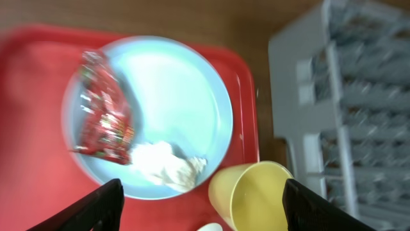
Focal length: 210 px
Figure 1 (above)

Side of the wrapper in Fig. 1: left.
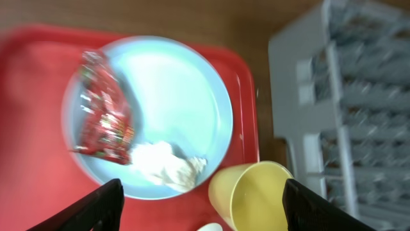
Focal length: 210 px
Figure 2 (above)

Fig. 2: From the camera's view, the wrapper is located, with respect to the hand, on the left.
